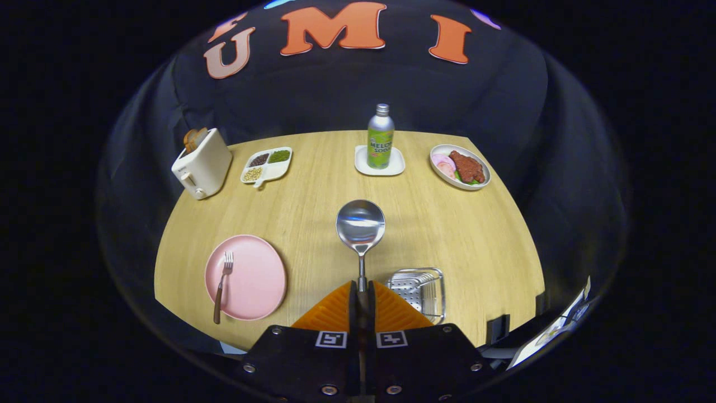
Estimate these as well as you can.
- depth of the food plate seen at [460, 166] (mm): 465
- true distance the food plate seen at [460, 166] to the table seen at [464, 234] (mm): 240
- distance camera to the snack tray seen at [267, 165] (mm): 497
- camera range to the pink plate seen at [254, 277] (mm): 297
- Euclidean the bottle seen at [380, 135]–the fork seen at [222, 285] (mm): 520
- the bottle seen at [380, 135] depth from viewpoint (mm): 383
- camera range to the fork seen at [222, 285] (mm): 270
- point-to-point distance the snack tray seen at [267, 165]–the pink plate seen at [254, 277] (mm): 379
